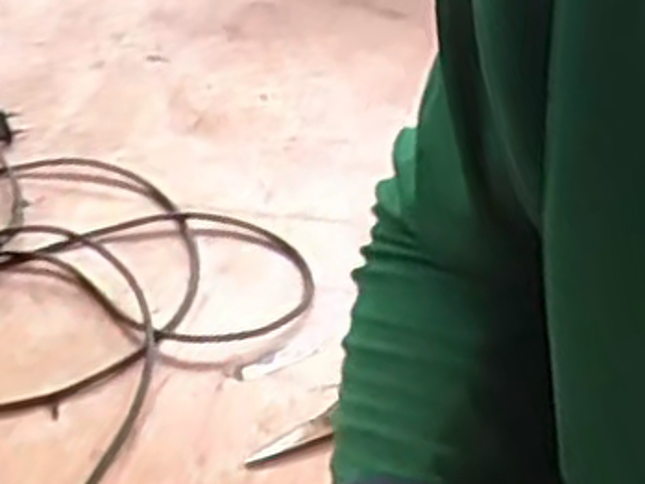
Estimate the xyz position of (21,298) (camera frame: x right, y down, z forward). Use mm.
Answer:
(-243, 45, 930)

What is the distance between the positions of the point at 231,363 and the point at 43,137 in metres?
0.373

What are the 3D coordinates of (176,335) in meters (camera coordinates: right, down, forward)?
(-0.110, 0.070, 0.875)

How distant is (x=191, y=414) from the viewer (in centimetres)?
81.4

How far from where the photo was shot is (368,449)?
0.417 m

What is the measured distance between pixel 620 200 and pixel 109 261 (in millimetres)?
734

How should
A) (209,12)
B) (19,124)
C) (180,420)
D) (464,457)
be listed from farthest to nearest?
(209,12) → (19,124) → (180,420) → (464,457)

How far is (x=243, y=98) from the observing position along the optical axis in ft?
3.834

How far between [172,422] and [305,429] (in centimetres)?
9.3

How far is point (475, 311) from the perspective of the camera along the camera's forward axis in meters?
0.405

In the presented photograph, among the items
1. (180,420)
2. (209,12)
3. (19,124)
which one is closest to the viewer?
(180,420)

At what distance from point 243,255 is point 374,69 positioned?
315mm

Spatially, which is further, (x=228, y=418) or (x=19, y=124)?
(x=19, y=124)

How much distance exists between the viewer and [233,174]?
106.6 cm

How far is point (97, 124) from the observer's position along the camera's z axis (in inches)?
44.51

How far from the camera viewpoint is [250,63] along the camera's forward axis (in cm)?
122.3

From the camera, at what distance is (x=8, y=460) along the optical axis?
784mm

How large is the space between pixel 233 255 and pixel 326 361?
14.5 centimetres

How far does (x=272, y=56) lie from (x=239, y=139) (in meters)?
0.161

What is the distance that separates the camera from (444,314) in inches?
16.39

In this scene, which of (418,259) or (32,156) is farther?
(32,156)

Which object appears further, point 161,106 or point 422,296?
point 161,106

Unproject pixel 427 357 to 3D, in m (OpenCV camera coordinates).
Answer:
(0.037, 0.041, 0.419)
